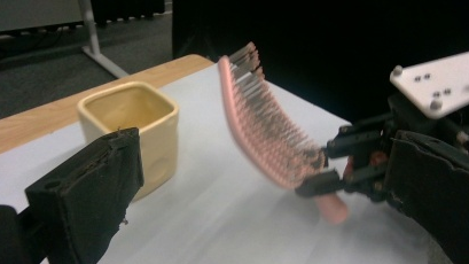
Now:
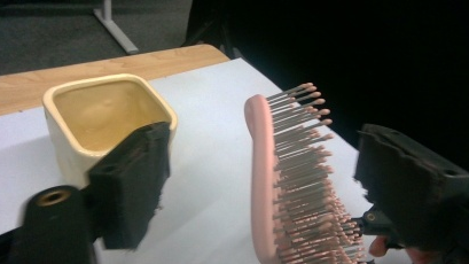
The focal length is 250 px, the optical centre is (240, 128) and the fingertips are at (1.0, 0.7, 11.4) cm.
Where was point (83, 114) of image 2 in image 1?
[105, 118]
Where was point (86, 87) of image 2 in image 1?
[106, 96]
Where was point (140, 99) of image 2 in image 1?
[146, 100]
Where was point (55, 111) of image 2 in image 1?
[89, 115]
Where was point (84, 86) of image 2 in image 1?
[104, 95]
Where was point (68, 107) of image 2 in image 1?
[96, 112]
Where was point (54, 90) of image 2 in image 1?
[83, 100]
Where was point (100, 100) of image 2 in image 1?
[116, 106]
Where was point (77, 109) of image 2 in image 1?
[101, 115]
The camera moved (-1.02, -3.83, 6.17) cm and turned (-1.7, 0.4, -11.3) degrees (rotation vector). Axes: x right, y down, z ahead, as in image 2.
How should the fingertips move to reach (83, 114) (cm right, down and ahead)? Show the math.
In image 1: (105, 118)
Lens distortion: small
With the camera's turn undone = (105, 118) rotated by (1.7, -0.4, 11.3) degrees = (108, 84)
Disparity in y = 84 - 114 = -30 px
Pixels from centre = 84 - 128 = -44 px
Depth = (focal length × move down - pixels from centre × move ahead) / disparity = (250 × (-3.83) - (-44) × 6.17) / (-30) = (-957.5 - (-271.48)) / (-30) = -686.02 / (-30) = 22.9 cm
Right of the camera ≈ -14.6 cm
Down from the camera ≈ -1.4 cm
From the fingertips = (right, down, depth) - fingertips = (-14.6, -1.4, 22.9) - (1.0, 0.7, 11.4) = (-15.6, -2.1, 11.5) cm
Would closing now pinch that exact spot? no
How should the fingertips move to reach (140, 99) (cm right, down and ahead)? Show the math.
In image 1: (146, 100)
Lens distortion: small
With the camera's turn undone = (146, 100) rotated by (1.7, -0.4, 11.3) degrees = (152, 74)
Disparity in y = 74 - 99 = -25 px
Pixels from centre = 74 - 128 = -54 px
Depth = (focal length × move down - pixels from centre × move ahead) / disparity = (250 × (-3.83) - (-54) × 6.17) / (-25) = (-957.5 - (-333.18)) / (-25) = -624.32 / (-25) = 25.0 cm
Right of the camera = (x - centre x) × depth / focal length = (140 - 240) × 25.0 / 250 = -10.0 cm
Down from the camera = (y - centre y) × depth / focal length = (99 - 128) × 25.0 / 250 = -2.9 cm
From the fingertips = (right, down, depth) - fingertips = (-10.0, -2.9, 25.0) - (1.0, 0.7, 11.4) = (-11.0, -3.6, 13.6) cm
Would closing now pinch that exact spot? no
